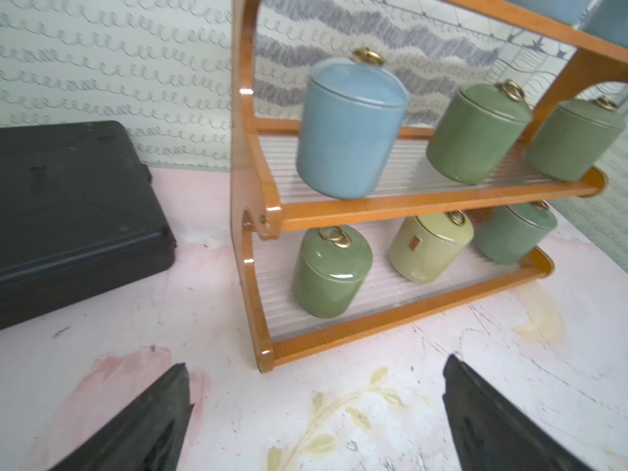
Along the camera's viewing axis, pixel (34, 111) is thirty-seven centimetres out.
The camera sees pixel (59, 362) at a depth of twenty-four centimetres.
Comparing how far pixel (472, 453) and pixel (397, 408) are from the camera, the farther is pixel (397, 408).
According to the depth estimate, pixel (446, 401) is ten centimetres from the camera.
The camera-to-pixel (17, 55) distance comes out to thirty-two centimetres.
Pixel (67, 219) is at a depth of twenty-six centimetres.
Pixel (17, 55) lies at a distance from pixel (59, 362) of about thirty-five centimetres.
